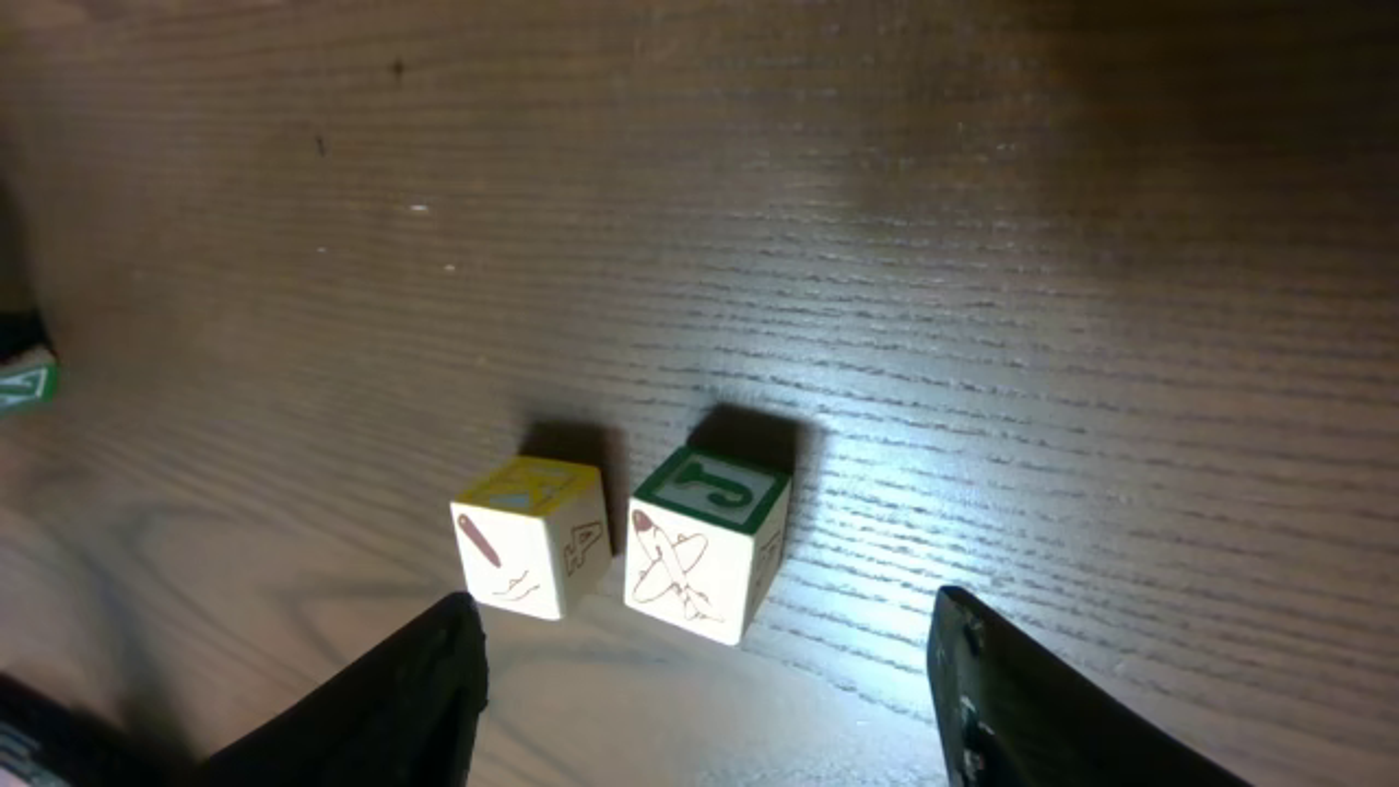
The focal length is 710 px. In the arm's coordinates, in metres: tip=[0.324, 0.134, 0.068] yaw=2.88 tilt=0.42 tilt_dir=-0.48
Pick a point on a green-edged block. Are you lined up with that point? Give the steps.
Green-edged block: pixel (711, 488)
Going straight down, the gripper lands at: (831, 437)
Gap right in the image ~ -0.023 m
Gap up in the image ~ -0.011 m
Image right, in the arm's axes = (cos(yaw), sin(yaw)) = (cos(2.88), sin(2.88)) = (-0.966, 0.259)
Image up, in the arm's axes = (-sin(yaw), cos(yaw)) = (-0.259, -0.966)
Move = gap right * image right + gap up * image up = -0.023 * (-0.966, 0.259) + (-0.011) * (-0.259, -0.966) = (0.025, 0.005) m
New position = tip + move = (0.324, 0.134) + (0.025, 0.005) = (0.349, 0.139) m
Length of the move = sqrt(0.025**2 + 0.005**2) = 0.025 m
Lined up (within 0.02 m)? 0.025 >= 0.02, so no
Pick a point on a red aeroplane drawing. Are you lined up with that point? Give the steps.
Red aeroplane drawing: pixel (678, 554)
Going straight down, the gripper lands at: (831, 437)
Gap right in the image ~ -0.025 m
Gap up in the image ~ -0.021 m
Image right, in the arm's axes = (cos(yaw), sin(yaw)) = (cos(2.88), sin(2.88)) = (-0.966, 0.259)
Image up, in the arm's axes = (-sin(yaw), cos(yaw)) = (-0.259, -0.966)
Move = gap right * image right + gap up * image up = -0.025 * (-0.966, 0.259) + (-0.021) * (-0.259, -0.966) = (0.030, 0.014) m
New position = tip + move = (0.324, 0.134) + (0.030, 0.014) = (0.354, 0.148) m
Length of the move = sqrt(0.030**2 + 0.014**2) = 0.033 m
Lined up (within 0.02 m)? 0.033 >= 0.02, so no
